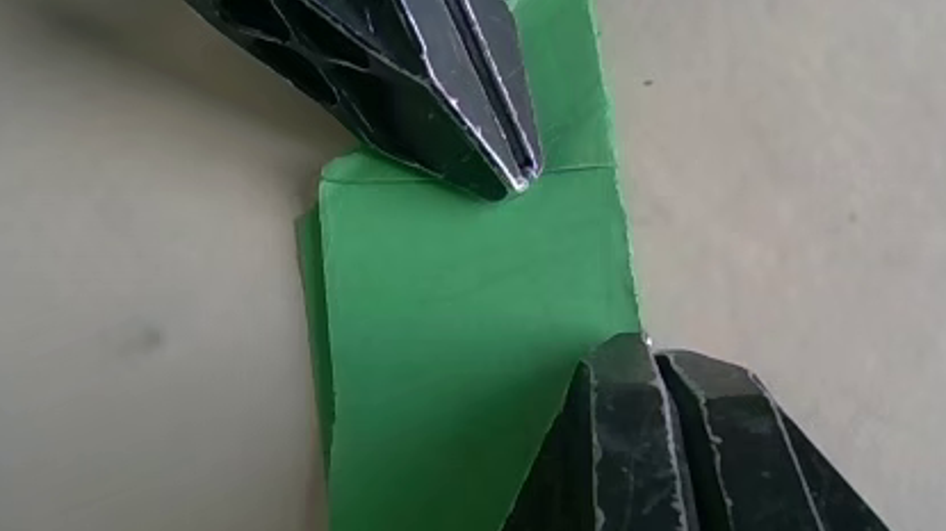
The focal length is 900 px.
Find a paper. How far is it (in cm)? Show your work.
Pixel: (452, 338)
Opposite edges: (306, 296), (632, 279)
Size in the image = sqrt((632 - 306)^2 + (296 - 279)^2) = 326 px
Physical size ≈ 3.9 cm
Distance from the camera = focal length * physical size / size in the image = 900 * 3.9 / 326 = 10.8 cm
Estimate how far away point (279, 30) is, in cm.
10.4
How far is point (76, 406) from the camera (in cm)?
9.7
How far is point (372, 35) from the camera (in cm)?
9.7
